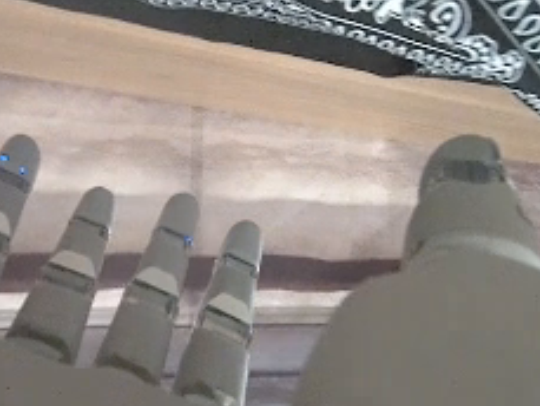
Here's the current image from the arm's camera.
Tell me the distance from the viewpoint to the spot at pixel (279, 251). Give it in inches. It's about 23.0 inches away.
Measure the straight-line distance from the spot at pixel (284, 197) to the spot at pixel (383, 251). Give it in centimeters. That's roughly 13.3 centimeters.
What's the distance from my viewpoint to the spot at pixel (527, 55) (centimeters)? Around 23.2 centimeters.
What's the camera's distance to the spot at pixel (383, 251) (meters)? It's about 0.637 meters away.
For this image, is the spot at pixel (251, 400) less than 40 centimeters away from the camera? No
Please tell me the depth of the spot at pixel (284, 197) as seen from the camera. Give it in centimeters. It's 59.3 centimeters away.
